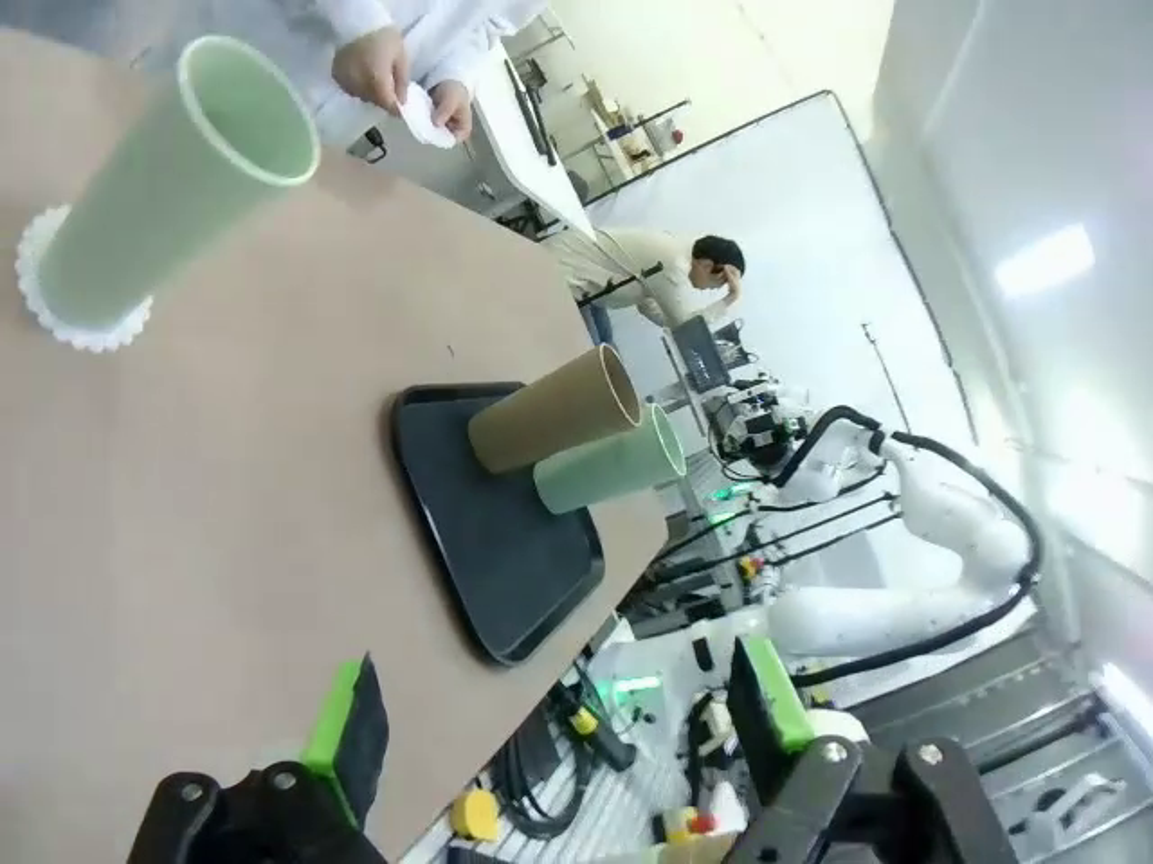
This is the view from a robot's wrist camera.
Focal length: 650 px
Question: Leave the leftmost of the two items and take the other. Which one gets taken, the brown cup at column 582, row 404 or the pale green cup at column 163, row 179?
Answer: the brown cup

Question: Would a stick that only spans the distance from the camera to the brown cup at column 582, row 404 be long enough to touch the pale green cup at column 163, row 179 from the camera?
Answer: yes

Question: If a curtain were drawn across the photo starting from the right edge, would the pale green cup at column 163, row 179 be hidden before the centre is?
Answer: no

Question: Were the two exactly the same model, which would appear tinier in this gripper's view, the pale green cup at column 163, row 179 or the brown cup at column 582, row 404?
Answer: the brown cup

